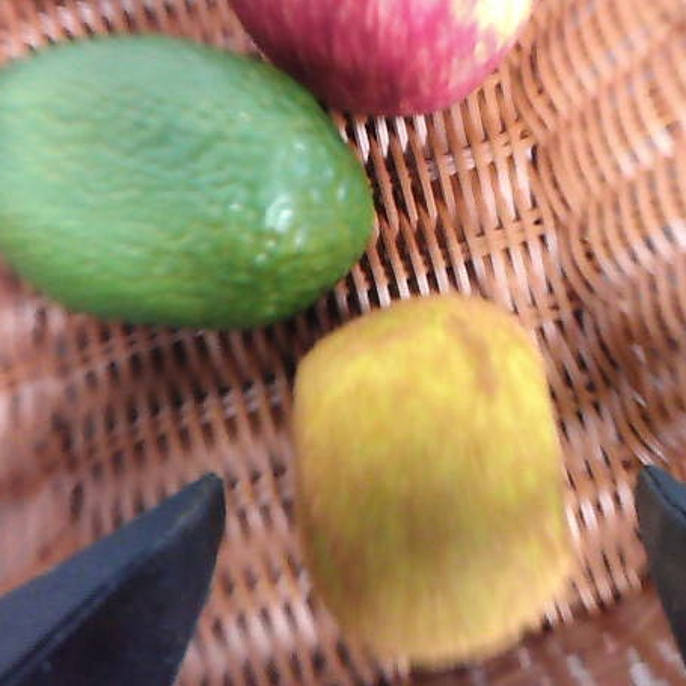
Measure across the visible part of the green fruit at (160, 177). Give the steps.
Actual size ≈ 5.5 cm
Edge pixels: (151, 324), (170, 39)
Size in the image = √((170 − 151)² + (324 − 39)²) = 286 px
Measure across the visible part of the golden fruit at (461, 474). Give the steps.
Actual size ≈ 5.3 cm
Edge pixels: (295, 510), (562, 453)
Size in the image = √((562 − 295)² + (510 − 453)²) = 273 px
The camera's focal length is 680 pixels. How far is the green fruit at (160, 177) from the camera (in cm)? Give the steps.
Depth = focal length × actual size ÷ size in the image = 680 × 5.5 ÷ 286 = 13.1 cm
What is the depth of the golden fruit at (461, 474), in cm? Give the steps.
Depth = focal length × actual size ÷ size in the image = 680 × 5.3 ÷ 273 = 13.2 cm
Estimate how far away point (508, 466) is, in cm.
12.6
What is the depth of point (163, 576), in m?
0.10
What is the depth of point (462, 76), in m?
0.14
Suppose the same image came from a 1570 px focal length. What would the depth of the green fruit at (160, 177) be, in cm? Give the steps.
Depth = focal length × actual size ÷ size in the image = 1570 × 5.5 ÷ 286 = 30.2 cm
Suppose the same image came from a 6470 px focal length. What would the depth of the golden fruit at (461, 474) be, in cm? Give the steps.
Depth = focal length × actual size ÷ size in the image = 6470 × 5.3 ÷ 273 = 125.6 cm
